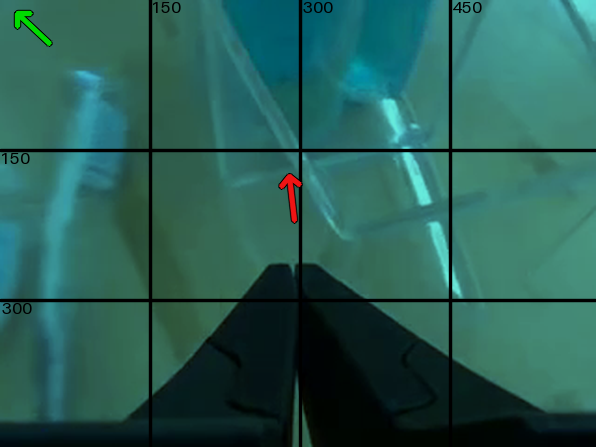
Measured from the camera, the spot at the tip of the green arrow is 212 mm away.
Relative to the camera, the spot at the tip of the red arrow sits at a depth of 189 mm.
